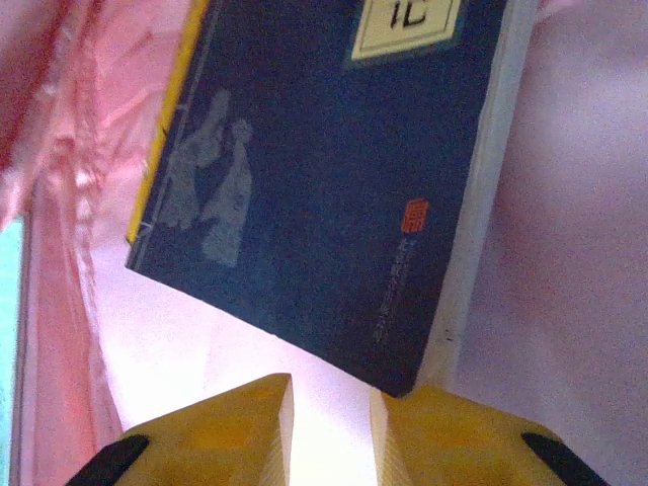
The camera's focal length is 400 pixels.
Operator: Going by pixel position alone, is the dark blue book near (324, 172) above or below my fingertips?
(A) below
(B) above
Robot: B
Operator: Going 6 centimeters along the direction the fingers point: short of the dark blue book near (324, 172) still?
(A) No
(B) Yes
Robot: A
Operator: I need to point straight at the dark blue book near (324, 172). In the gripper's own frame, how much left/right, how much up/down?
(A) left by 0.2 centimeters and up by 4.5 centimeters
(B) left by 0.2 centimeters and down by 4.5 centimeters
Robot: A
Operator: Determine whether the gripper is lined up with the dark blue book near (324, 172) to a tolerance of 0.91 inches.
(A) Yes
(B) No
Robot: B
